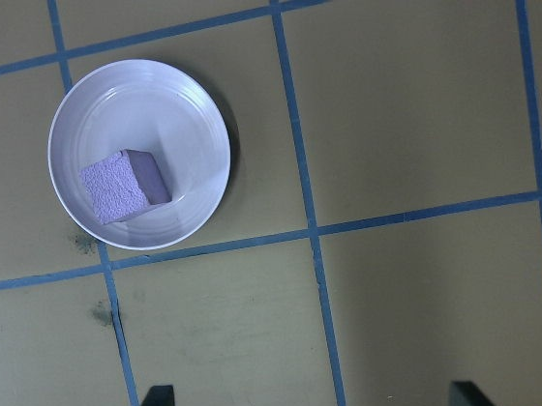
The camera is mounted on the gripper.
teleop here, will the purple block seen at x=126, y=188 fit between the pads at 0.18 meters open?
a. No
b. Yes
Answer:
b
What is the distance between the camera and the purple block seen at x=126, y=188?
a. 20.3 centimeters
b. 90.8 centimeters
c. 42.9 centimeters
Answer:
c
